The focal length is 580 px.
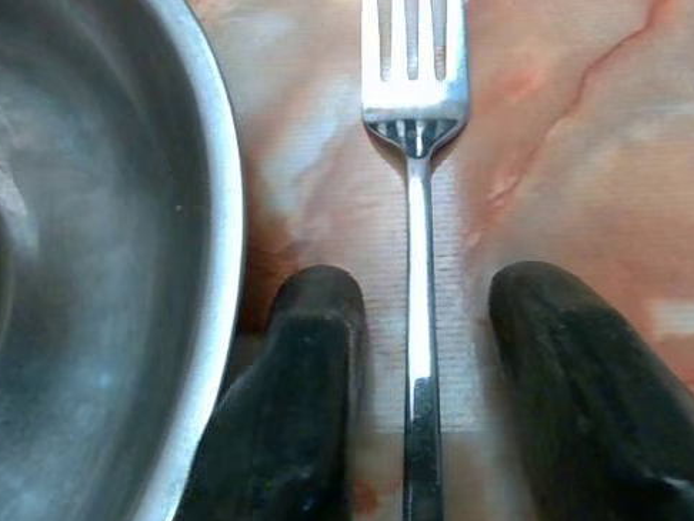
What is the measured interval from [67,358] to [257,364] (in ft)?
0.165

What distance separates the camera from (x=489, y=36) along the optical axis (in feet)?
0.431

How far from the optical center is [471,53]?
0.433 ft

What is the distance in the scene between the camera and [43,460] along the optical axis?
9.4cm

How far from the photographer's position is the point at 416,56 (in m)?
0.133

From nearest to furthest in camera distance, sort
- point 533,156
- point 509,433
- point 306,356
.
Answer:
point 306,356 → point 509,433 → point 533,156

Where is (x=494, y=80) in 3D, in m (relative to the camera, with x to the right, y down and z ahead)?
(0.033, -0.040, 0.127)

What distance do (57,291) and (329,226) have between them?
5.2cm

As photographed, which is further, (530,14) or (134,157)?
(530,14)

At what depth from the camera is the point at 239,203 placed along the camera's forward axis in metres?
0.077

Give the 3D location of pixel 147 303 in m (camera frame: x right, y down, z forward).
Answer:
(-0.035, 0.007, 0.100)

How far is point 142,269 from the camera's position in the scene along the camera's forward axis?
103 mm

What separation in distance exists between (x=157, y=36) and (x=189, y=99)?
0.57 inches

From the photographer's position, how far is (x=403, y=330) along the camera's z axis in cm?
10.7

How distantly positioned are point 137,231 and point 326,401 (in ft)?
0.192

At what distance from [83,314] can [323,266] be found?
4.5cm

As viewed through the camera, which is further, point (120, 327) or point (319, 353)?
point (120, 327)

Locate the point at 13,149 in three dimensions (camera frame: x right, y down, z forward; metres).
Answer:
(-0.068, -0.023, 0.116)

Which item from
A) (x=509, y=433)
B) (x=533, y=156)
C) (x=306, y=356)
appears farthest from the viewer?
(x=533, y=156)

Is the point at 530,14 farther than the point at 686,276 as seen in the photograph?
Yes

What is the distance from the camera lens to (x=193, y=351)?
77 millimetres

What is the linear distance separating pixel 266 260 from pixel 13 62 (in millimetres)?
69

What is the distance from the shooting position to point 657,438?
0.058 m
